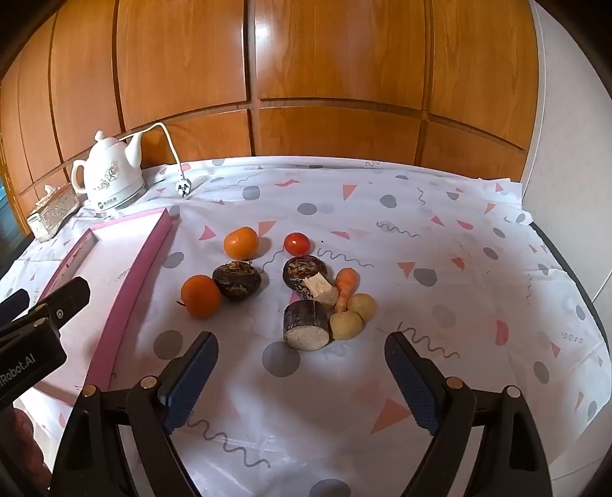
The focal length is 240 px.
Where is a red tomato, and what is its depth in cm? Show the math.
Location: (296, 244)
Endpoints: (284, 244), (310, 244)
Size in the image = 310 - 284 = 26 px
Physical size ~ 3.0 cm
Distance from the camera = focal length * physical size / size in the image = 240 * 3.0 / 26 = 27.7 cm
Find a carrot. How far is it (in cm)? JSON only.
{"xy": [347, 278], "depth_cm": 22.8}
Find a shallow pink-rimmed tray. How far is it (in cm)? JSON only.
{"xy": [113, 254], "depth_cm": 27.6}
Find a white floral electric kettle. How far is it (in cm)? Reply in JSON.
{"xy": [111, 168], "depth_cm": 34.5}
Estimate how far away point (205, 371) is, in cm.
9.0
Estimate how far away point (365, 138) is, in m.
0.453
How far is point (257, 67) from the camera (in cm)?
35.5
